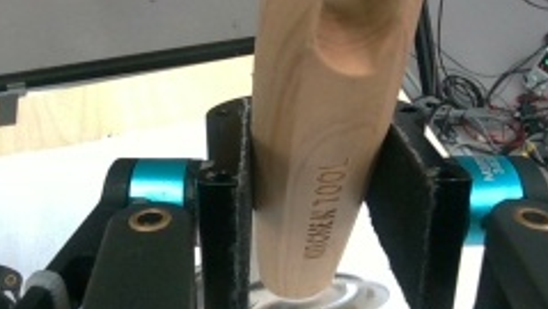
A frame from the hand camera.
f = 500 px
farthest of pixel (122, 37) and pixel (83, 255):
pixel (122, 37)
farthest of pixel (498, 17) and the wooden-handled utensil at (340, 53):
pixel (498, 17)
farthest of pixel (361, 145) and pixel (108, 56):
pixel (108, 56)
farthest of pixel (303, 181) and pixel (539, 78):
pixel (539, 78)
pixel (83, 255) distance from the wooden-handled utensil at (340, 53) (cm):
5.0
